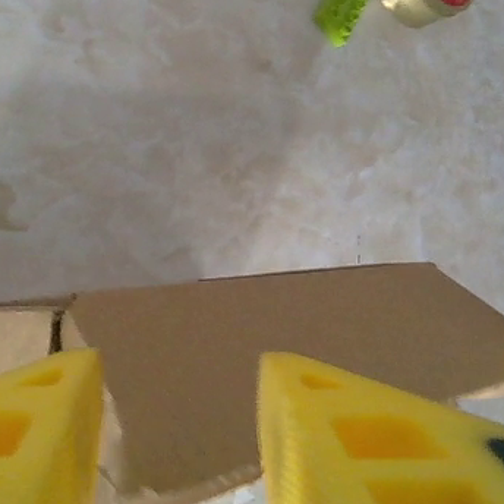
Suppose the green studded brick @ x=340, y=9 gets bumped rightward in the photo. Does that move it toward the centre?
a. yes
b. no
b

With pixel x growing to the right, is the green studded brick @ x=340, y=9's x-coordinate smaller or larger than the gripper's in the camera image?
a. larger
b. smaller
a

